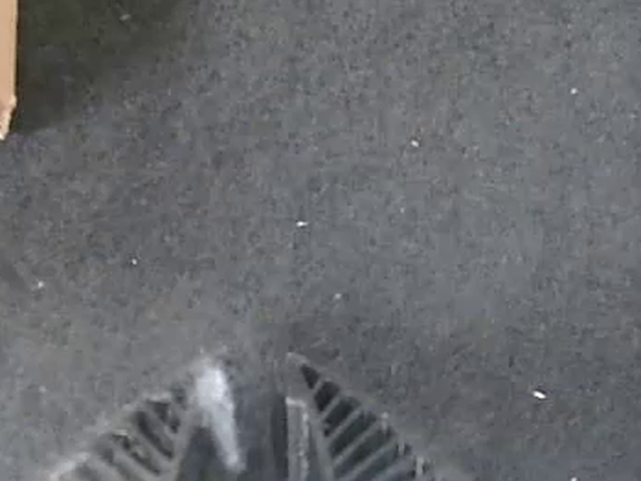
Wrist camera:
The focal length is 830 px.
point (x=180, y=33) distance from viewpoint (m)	0.147
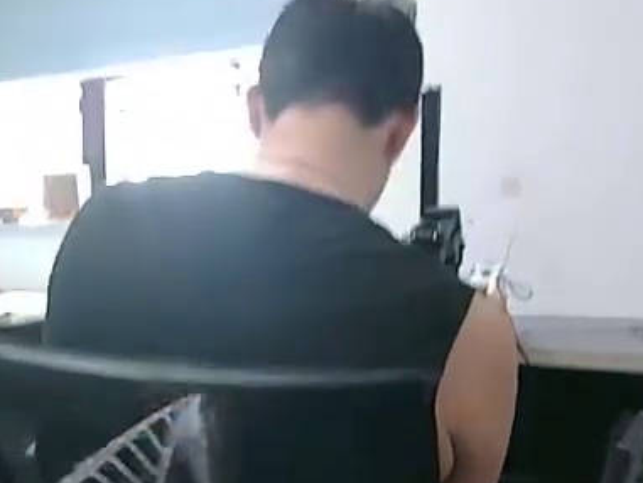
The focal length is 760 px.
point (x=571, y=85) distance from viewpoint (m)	1.989
